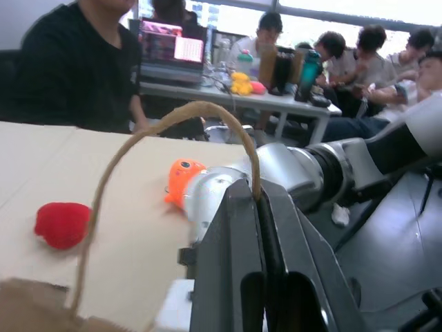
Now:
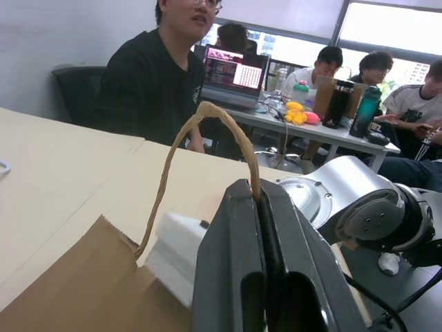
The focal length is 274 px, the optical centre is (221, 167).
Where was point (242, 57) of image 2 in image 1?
[181, 29]
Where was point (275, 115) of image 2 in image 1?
[221, 88]
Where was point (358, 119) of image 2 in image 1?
[301, 84]
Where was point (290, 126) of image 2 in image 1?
[236, 97]
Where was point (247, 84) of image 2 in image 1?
[189, 58]
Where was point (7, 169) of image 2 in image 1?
out of view
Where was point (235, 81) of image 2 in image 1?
[176, 56]
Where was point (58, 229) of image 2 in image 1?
out of view
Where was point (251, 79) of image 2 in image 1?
[193, 52]
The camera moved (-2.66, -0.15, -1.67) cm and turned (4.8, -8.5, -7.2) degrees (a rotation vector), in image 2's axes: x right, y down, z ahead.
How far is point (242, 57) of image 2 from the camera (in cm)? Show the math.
In image 1: (181, 29)
Lens distortion: small
Without the rotation = (181, 29) rotated by (-4.8, 8.5, 7.2) degrees = (238, 56)
Parallax in x = 238 − 242 = -4 px, too small to triangulate
Depth ≈ 126.0 cm
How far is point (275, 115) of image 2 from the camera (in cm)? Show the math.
In image 1: (221, 88)
Lens distortion: small
Without the rotation = (221, 88) rotated by (-4.8, 8.5, 7.2) degrees = (270, 115)
Parallax in x = 270 − 275 = -5 px, too small to triangulate
Depth ≈ 115.4 cm
